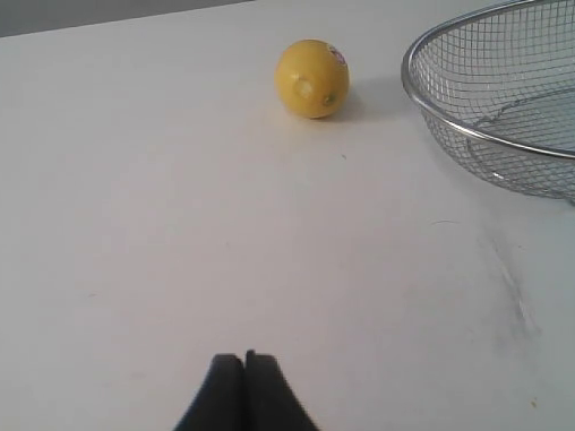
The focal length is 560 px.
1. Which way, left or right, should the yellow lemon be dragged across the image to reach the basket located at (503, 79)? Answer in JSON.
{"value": "right"}
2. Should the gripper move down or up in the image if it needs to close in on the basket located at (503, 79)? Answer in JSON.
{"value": "up"}
